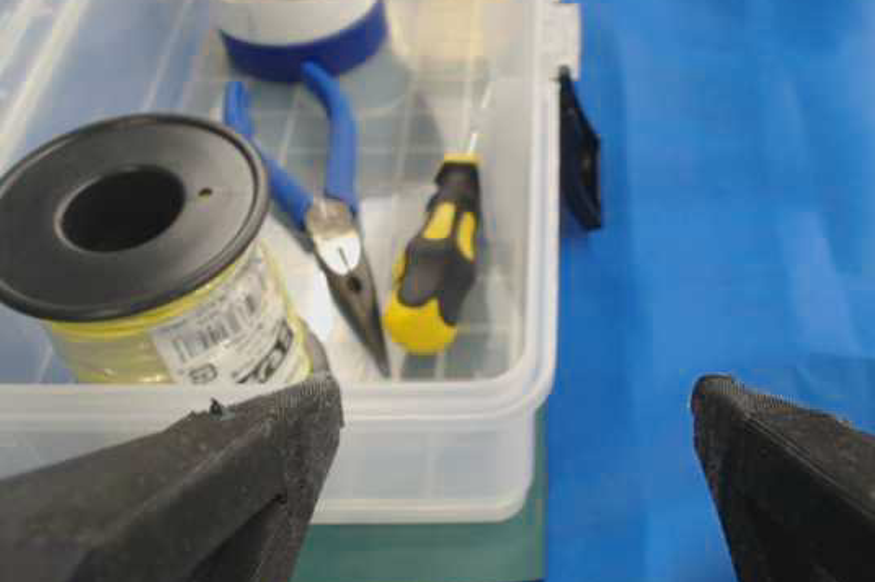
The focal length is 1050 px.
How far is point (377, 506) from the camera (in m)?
0.32
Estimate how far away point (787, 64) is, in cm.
46.6
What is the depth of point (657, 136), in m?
0.44
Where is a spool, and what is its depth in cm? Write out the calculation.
Location: (273, 33)
Endpoints: (221, 29), (386, 29)
Apparent size = 386 − 221 = 165 px
True size ≈ 7.3 cm
Depth = focal length × true size / apparent size = 1050 × 7.3 / 165 = 46.5 cm
